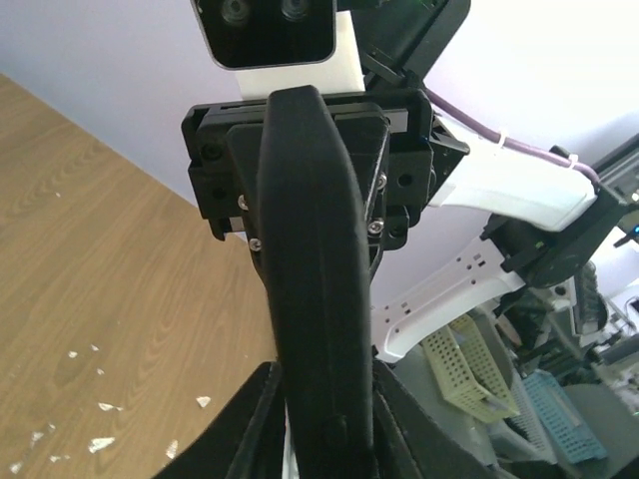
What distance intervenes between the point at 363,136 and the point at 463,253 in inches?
14.66

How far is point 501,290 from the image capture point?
43.2 cm

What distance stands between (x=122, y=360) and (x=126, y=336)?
0.030 m

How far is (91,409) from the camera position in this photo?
0.366 metres

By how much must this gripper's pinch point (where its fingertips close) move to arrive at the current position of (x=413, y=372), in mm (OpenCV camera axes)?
(205, 243, 743)

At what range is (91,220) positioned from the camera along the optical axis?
506 mm

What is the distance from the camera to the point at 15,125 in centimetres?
51.8

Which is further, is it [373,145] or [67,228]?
[67,228]

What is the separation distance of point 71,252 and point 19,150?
0.167 meters

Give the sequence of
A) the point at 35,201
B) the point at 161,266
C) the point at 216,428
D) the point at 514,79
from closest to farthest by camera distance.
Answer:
1. the point at 216,428
2. the point at 35,201
3. the point at 161,266
4. the point at 514,79

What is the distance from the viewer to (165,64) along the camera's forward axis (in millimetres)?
617

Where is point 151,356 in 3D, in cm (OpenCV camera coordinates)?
(-19.0, 12.9, 44.3)

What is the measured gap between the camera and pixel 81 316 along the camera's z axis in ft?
1.361

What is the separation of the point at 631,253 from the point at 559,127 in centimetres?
330.5

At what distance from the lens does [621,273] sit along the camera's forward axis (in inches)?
129.70

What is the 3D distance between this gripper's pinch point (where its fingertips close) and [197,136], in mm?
100

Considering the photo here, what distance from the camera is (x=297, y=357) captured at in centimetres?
6.2

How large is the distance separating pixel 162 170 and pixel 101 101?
0.145m

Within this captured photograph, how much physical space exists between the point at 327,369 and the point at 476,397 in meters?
0.875

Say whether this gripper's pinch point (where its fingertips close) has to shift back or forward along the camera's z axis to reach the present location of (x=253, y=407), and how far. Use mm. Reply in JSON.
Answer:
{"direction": "back", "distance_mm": 25}

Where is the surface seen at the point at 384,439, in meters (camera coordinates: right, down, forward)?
(0.011, 0.033, 0.066)

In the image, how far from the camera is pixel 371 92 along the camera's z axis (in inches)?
6.31

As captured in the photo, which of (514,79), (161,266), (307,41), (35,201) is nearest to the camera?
(307,41)

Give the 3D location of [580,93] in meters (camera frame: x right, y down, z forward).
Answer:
(0.438, -0.251, 0.647)

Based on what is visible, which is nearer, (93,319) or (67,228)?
(93,319)

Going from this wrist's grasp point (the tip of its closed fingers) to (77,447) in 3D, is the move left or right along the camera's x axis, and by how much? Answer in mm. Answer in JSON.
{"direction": "left", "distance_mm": 211}

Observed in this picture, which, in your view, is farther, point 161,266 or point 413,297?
point 161,266
